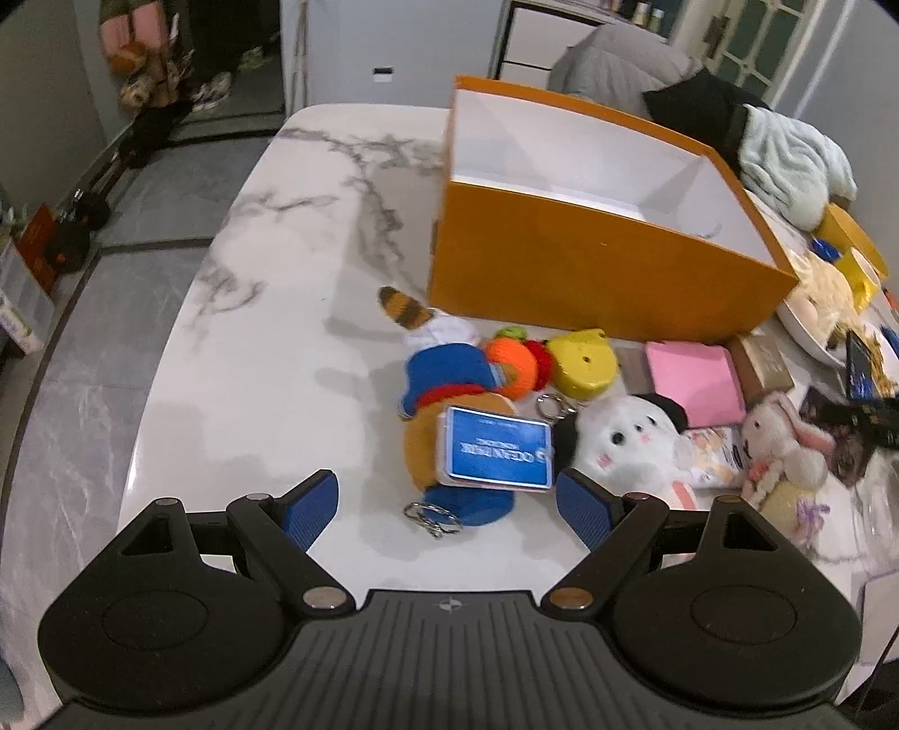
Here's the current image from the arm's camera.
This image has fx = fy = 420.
### Set down on a tray, which would leave less free space on it, the blue card case at x=495, y=452 or the rigid orange cardboard box at x=590, y=270?
the rigid orange cardboard box

### If someone wrote a minus sign in front of their answer for the length of the rigid orange cardboard box at x=590, y=270 minus the length of the blue card case at x=495, y=452, did they err?
yes

### Is it accurate to tell a viewer of this photo that the fluffy white plush at x=624, y=444 sits on the right side of the knitted plush doll at x=450, y=388?
yes

